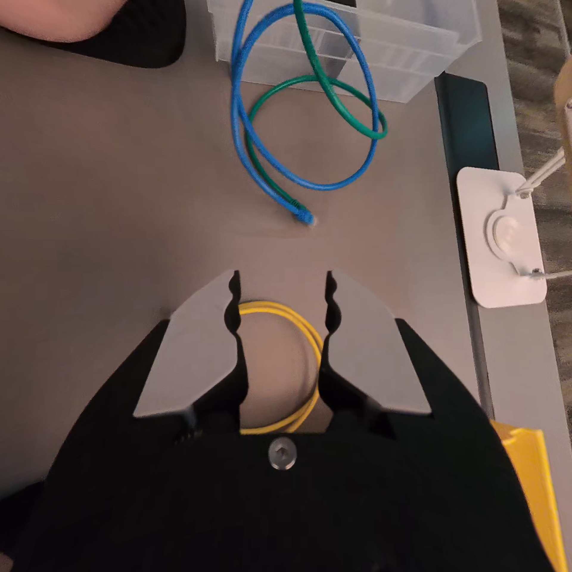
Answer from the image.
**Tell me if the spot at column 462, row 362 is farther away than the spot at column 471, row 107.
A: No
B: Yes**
A

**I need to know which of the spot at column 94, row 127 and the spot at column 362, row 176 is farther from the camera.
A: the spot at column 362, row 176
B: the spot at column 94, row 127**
A

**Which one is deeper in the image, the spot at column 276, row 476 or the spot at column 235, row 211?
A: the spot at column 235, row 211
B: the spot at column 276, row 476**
A

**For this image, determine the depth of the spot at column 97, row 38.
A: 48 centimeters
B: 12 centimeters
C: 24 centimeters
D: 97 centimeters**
C

